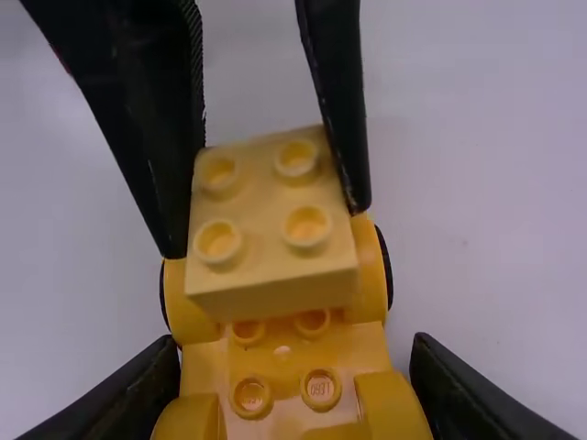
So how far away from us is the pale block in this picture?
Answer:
7.7 centimetres
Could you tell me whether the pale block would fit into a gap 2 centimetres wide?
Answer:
nope
